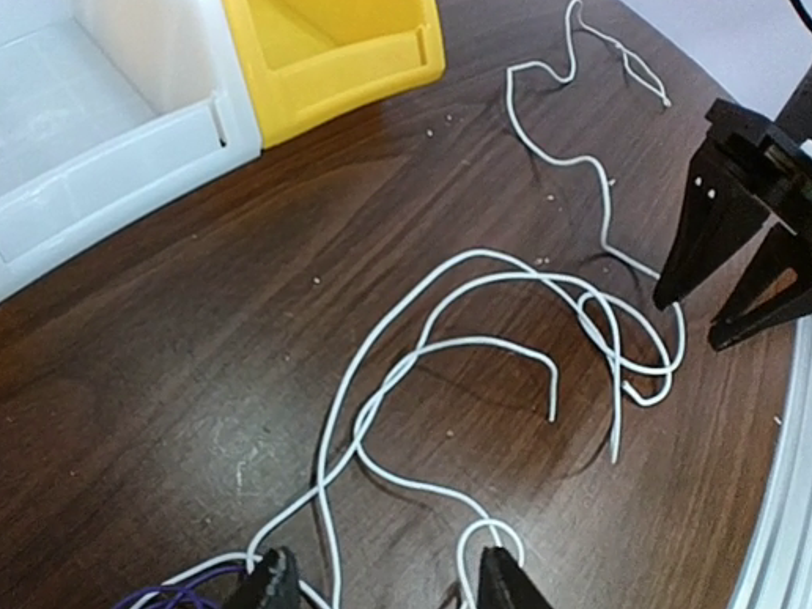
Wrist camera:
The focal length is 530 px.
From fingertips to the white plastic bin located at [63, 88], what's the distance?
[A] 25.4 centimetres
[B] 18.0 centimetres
[A]
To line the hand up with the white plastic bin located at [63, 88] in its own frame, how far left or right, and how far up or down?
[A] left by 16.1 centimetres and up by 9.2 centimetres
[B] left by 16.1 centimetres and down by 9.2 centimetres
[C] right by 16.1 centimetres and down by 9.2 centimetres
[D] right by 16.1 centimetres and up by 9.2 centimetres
[A]
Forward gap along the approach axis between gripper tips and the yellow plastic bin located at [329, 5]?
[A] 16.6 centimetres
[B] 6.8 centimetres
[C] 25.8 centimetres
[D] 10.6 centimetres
[C]
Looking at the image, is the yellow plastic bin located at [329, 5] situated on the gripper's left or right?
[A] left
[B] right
[A]
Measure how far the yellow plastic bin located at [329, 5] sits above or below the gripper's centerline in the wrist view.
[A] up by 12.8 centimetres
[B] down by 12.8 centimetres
[A]
